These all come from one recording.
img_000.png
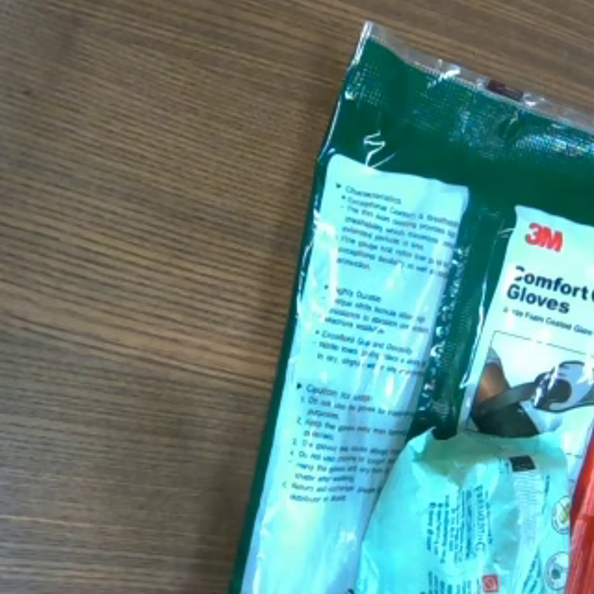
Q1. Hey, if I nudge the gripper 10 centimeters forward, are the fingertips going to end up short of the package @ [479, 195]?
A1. yep

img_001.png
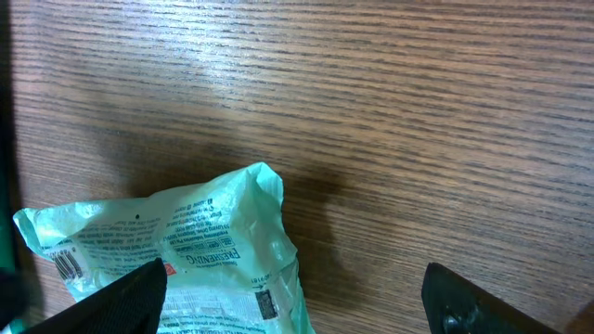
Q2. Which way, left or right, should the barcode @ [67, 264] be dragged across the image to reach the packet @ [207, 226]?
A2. right

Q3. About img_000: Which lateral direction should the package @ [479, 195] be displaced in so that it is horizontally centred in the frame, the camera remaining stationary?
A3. left

